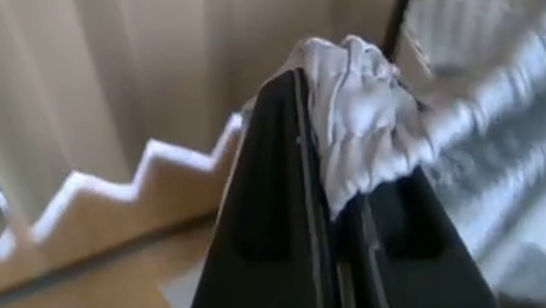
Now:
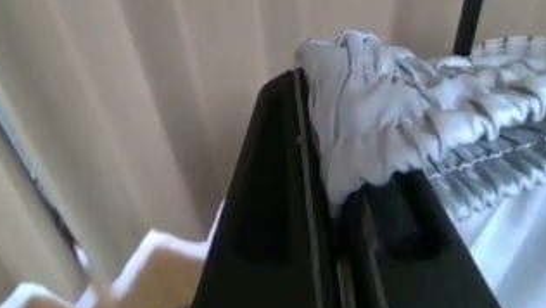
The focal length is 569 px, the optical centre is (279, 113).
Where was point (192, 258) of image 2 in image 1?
[118, 199]
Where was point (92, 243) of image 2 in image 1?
[12, 186]
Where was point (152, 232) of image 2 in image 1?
[76, 173]
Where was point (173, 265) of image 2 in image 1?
[98, 206]
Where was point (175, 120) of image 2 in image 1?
[104, 57]
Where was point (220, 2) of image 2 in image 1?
out of view
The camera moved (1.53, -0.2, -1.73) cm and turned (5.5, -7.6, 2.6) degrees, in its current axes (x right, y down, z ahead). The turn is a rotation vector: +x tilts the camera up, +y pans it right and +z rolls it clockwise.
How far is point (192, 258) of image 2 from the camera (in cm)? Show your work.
Match in image 1: (118, 199)
Lens distortion: small
Without the rotation = (118, 199) rotated by (-5.5, 7.6, -2.6) degrees = (200, 258)
Disparity in x = 200 - 192 = 8 px, too small to triangulate
Estimated depth: about 118.7 cm
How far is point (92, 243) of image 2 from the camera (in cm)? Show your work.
Match in image 1: (12, 186)
Lens distortion: small
Without the rotation = (12, 186) rotated by (-5.5, 7.6, -2.6) degrees = (100, 247)
Disparity in x = 100 - 92 = 8 px, too small to triangulate
Estimated depth: about 105.8 cm
